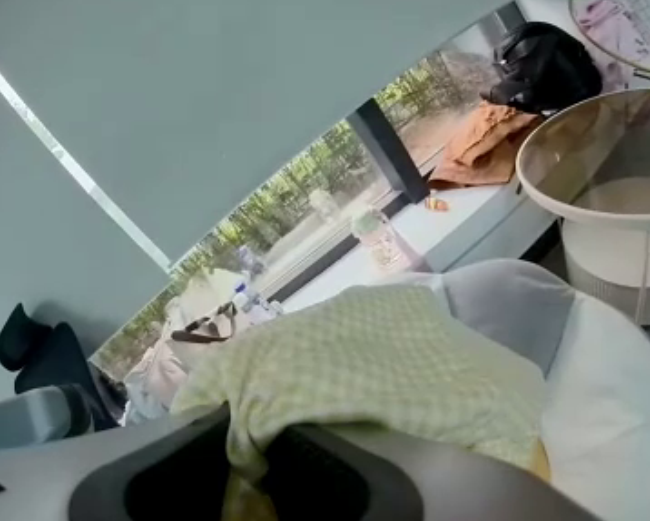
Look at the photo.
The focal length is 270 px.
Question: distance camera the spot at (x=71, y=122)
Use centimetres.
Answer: 58.0

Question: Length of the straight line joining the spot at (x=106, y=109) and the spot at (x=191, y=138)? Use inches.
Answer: 11.6

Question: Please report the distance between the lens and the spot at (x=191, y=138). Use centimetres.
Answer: 71.8

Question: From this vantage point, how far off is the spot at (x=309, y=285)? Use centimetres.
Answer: 105.0

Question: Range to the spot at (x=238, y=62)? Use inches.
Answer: 26.9

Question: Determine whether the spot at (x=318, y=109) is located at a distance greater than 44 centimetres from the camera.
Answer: yes

